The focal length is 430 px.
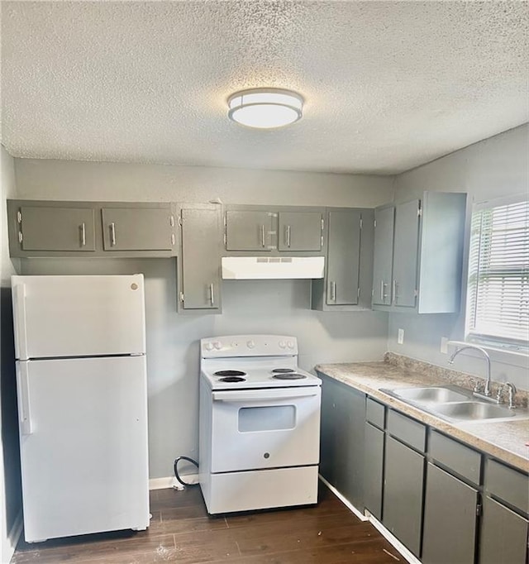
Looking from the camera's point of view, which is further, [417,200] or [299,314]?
[299,314]

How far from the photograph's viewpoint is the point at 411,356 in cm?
334

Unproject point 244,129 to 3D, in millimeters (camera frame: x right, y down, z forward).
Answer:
(-116, -871, 2434)

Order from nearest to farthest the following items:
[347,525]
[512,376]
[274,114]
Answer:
[274,114], [512,376], [347,525]

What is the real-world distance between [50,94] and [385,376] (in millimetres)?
2671

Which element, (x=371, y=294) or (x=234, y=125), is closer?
(x=234, y=125)

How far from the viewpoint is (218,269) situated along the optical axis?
3.08 meters

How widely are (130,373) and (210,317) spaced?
2.84ft

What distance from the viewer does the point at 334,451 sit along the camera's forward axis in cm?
327

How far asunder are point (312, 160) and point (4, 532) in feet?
9.99

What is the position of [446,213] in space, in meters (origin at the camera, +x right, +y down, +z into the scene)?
(1.17, -0.44, 2.73)

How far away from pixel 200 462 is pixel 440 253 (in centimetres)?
231

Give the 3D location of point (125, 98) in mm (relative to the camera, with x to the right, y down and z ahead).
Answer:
(-646, -850, 1977)

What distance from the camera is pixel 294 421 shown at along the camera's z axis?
296cm

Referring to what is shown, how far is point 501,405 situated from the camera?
2.31 m

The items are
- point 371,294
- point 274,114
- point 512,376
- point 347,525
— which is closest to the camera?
point 274,114

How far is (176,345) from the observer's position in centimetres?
331

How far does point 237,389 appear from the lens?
2834 millimetres

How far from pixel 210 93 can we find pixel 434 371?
2.34 meters

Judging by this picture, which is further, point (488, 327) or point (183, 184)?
point (183, 184)

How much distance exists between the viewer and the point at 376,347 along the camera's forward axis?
369 centimetres

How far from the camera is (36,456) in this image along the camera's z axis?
2559 millimetres

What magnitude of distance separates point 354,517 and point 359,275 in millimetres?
1712
